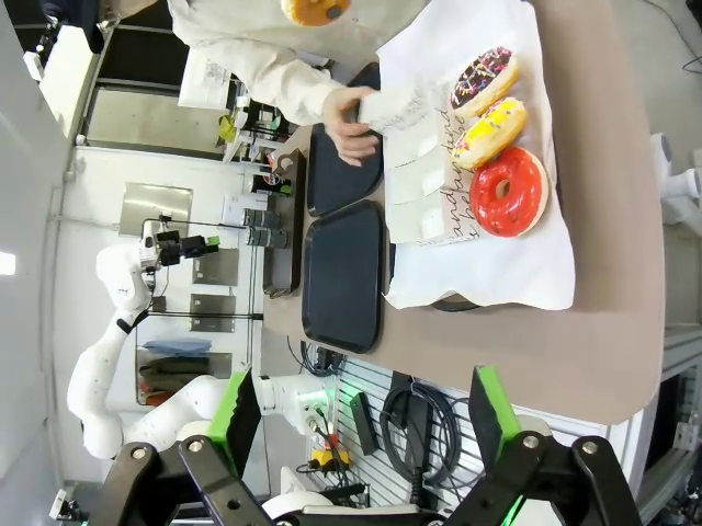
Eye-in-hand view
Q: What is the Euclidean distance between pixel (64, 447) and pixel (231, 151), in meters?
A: 3.756
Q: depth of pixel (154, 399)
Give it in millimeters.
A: 3761
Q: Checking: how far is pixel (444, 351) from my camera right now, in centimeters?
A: 49.0
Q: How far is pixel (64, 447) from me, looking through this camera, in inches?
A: 130.8
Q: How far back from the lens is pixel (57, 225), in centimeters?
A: 340.2
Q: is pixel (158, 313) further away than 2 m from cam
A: yes
